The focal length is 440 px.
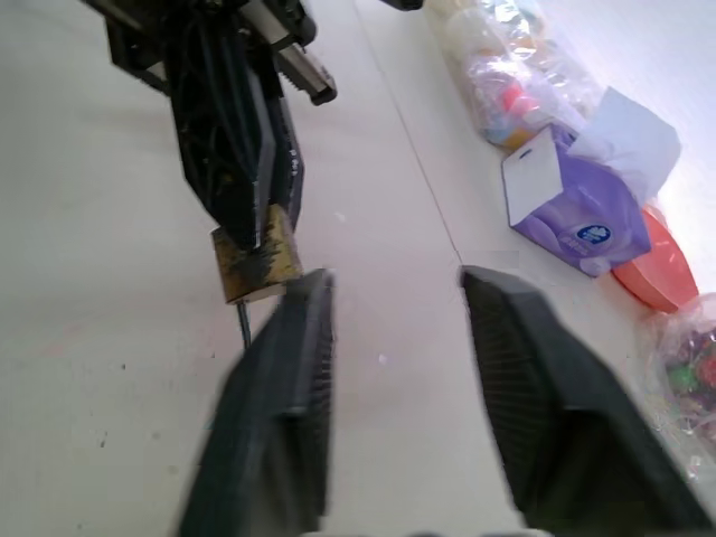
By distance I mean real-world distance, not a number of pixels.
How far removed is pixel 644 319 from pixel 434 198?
10.58 inches

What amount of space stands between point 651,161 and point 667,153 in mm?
14

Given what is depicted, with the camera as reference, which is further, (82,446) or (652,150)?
(652,150)

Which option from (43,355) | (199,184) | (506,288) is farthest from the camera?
(43,355)

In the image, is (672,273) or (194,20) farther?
(672,273)

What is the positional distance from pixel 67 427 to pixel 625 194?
44.6 centimetres

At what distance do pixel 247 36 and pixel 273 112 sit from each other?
24 mm

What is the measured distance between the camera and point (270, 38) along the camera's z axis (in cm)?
14.5

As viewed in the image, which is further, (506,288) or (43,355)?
(43,355)

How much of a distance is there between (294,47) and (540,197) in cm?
30.1

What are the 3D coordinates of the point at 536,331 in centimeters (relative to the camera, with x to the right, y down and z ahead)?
(2.9, 1.0, 6.9)

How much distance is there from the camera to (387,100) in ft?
1.402

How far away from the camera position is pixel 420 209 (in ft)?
1.227

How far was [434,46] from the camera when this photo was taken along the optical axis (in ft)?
1.816

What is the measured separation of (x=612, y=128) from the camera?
1.230 ft

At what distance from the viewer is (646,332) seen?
17.68 inches

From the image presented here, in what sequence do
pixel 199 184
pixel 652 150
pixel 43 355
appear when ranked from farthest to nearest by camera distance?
pixel 652 150, pixel 43 355, pixel 199 184

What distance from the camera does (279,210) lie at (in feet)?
0.417

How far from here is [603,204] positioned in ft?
1.251

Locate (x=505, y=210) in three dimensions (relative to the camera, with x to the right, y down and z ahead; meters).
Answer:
(0.154, -0.058, 0.446)

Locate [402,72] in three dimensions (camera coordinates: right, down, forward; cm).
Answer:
(5.3, -21.0, 47.2)

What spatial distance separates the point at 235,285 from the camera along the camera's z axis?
0.401 feet

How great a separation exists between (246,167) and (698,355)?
44.1 centimetres
